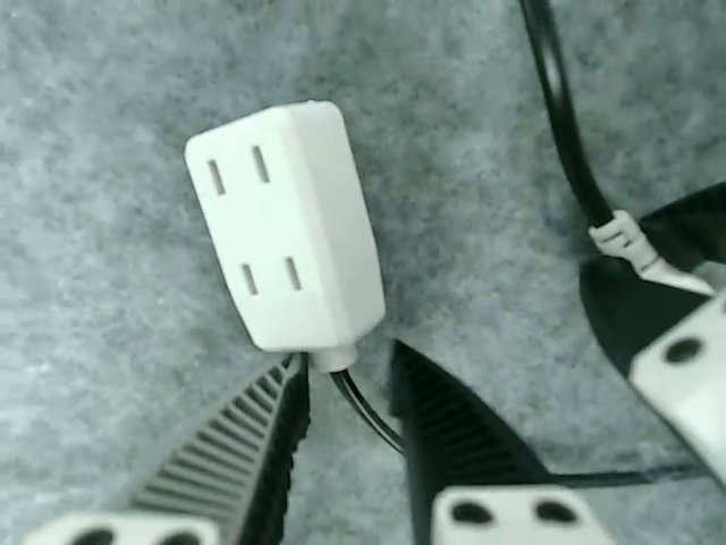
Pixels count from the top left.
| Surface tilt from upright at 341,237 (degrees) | 48 deg |
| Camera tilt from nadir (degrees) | 13 deg |
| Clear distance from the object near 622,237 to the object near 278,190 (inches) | 2.1 inches |
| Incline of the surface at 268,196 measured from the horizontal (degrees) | 32 deg |
